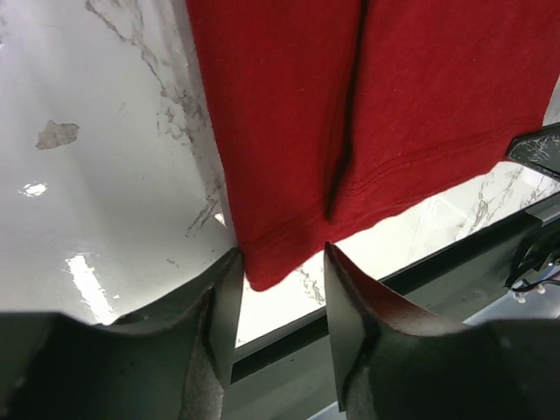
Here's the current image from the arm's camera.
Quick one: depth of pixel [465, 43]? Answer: About 14.2 cm.
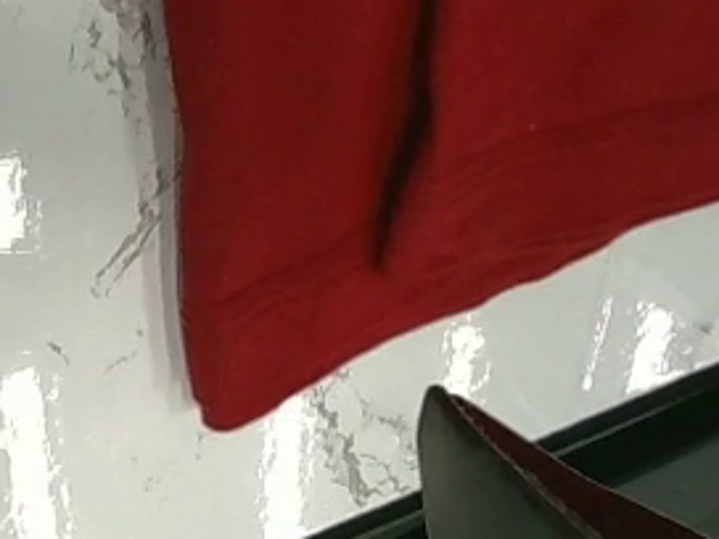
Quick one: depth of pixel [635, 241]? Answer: About 28.1 cm.
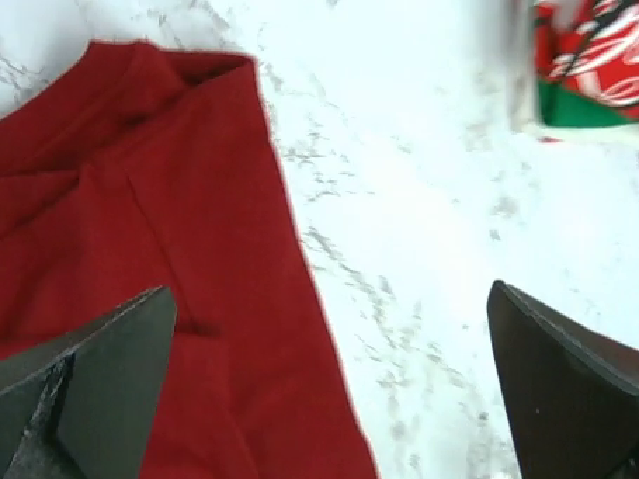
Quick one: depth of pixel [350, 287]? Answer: About 36.5 cm.
